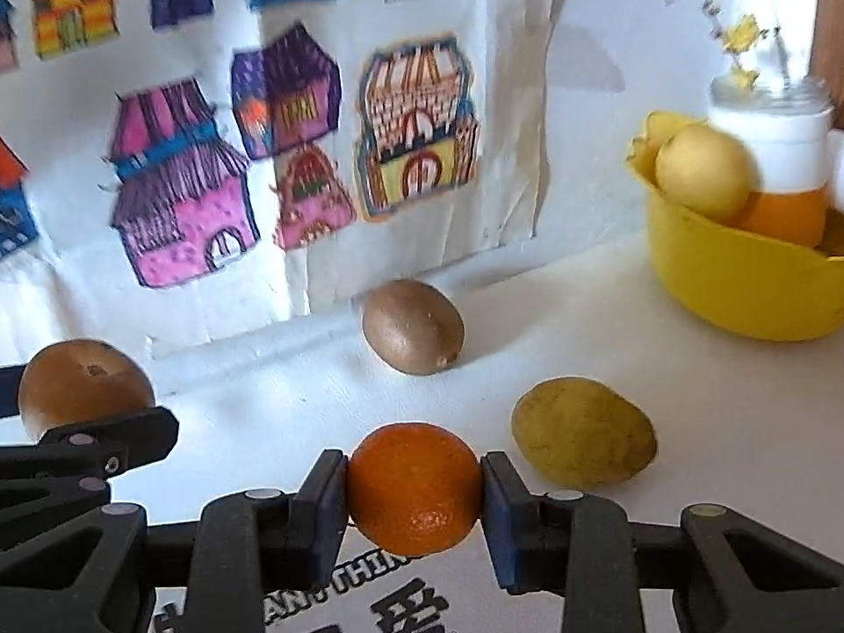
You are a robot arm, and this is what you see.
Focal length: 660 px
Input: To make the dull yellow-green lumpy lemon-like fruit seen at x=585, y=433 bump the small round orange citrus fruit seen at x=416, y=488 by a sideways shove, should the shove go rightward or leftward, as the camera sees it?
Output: leftward
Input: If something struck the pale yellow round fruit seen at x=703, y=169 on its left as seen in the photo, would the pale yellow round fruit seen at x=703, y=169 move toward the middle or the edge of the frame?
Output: the edge
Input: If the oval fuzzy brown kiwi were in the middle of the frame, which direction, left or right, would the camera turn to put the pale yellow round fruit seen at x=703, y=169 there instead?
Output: right
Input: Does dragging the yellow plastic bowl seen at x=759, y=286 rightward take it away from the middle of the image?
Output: yes
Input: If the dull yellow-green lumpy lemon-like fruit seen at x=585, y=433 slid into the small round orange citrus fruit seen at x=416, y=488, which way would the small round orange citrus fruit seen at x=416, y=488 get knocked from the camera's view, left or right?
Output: left
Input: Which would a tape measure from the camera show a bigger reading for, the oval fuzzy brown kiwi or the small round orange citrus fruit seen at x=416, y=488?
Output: the oval fuzzy brown kiwi
